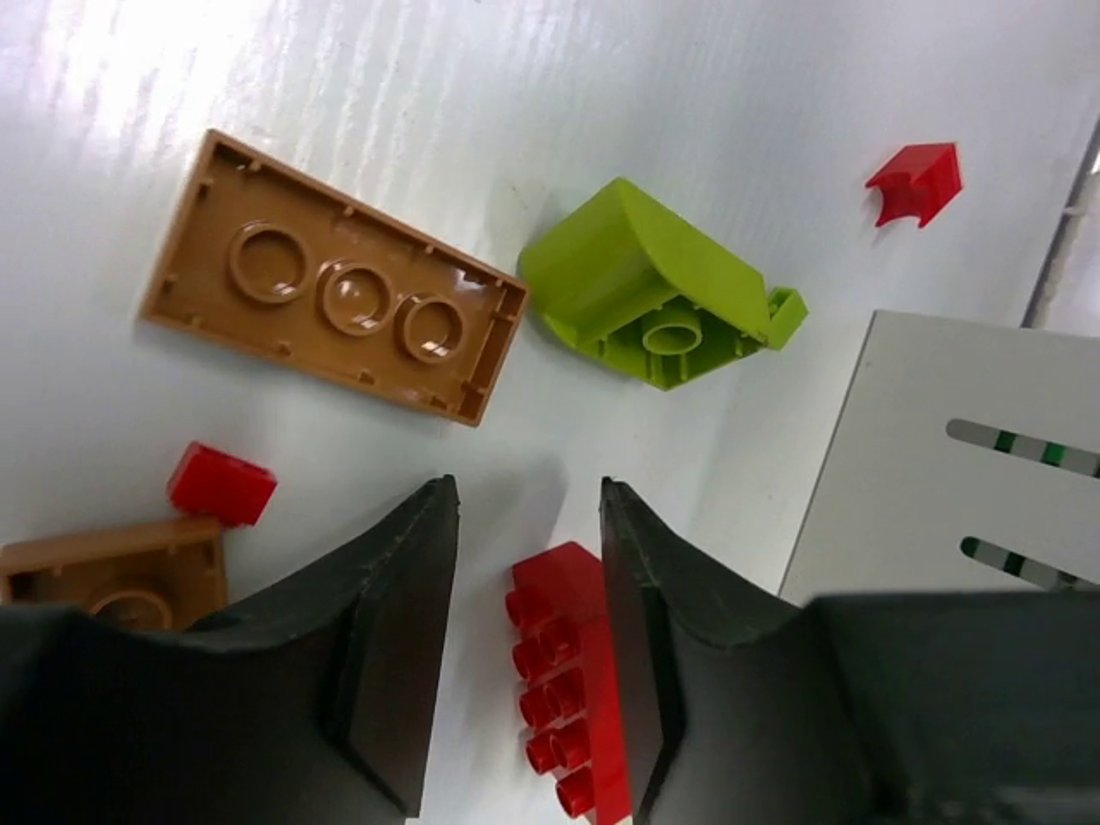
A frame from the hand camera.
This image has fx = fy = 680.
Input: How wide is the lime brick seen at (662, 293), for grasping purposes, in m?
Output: It's about 0.035 metres across.
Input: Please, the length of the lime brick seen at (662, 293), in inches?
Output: 2.0 inches end to end.
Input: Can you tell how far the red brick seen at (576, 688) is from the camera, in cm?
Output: 15.5 centimetres.
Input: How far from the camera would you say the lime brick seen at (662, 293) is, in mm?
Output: It's roughly 132 millimetres from the lens.
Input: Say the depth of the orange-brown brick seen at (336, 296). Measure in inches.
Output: Somewhere near 4.8 inches.
